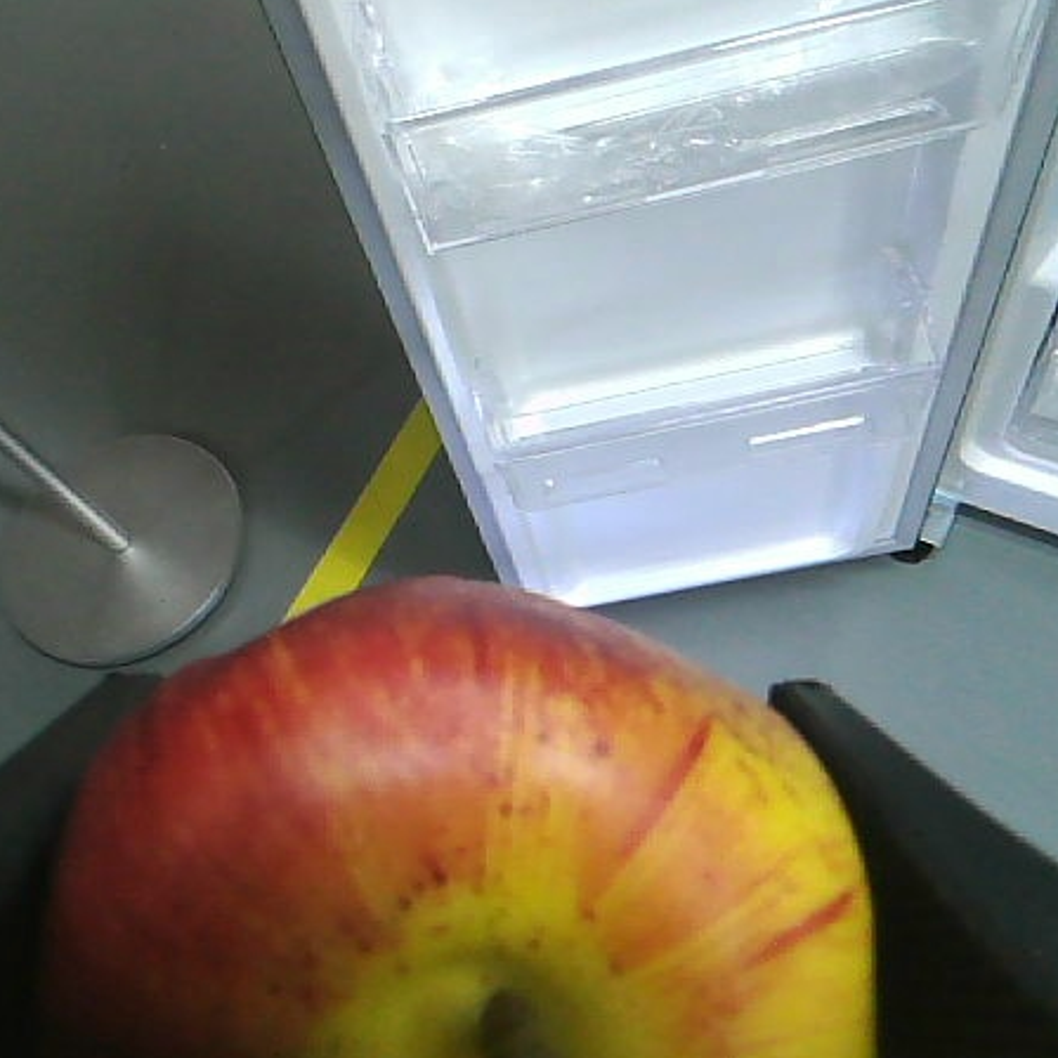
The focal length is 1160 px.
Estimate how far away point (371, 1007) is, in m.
0.082
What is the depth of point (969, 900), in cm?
7.8
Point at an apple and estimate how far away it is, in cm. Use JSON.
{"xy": [452, 827], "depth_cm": 8.4}
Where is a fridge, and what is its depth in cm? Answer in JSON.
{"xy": [787, 249], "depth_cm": 69.9}
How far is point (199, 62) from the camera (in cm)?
173.8
